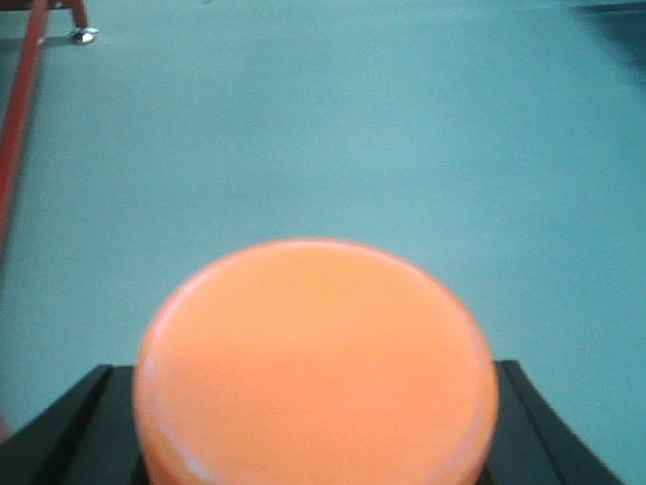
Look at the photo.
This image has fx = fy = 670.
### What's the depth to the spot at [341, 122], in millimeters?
1790 mm

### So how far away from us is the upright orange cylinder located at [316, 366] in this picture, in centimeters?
9.8 cm

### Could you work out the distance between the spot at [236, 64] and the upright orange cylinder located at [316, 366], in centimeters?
195.1 cm

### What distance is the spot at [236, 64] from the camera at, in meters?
1.954 m

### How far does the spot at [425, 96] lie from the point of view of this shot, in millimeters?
1928 mm

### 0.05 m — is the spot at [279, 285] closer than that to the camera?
nope

